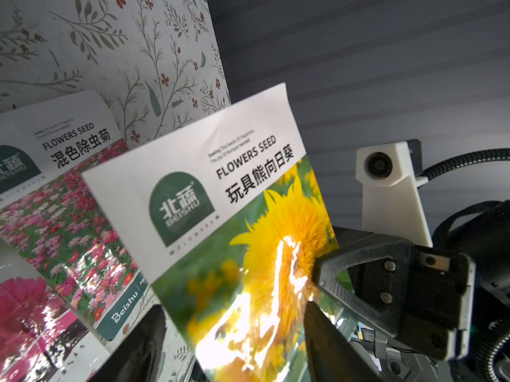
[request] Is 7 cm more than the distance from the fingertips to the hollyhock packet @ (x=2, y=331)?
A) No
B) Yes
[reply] A) No
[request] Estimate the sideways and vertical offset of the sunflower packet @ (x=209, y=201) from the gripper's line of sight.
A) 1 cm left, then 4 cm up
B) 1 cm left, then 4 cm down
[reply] A) 1 cm left, then 4 cm up
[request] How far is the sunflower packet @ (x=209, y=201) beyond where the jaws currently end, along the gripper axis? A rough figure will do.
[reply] 2 cm
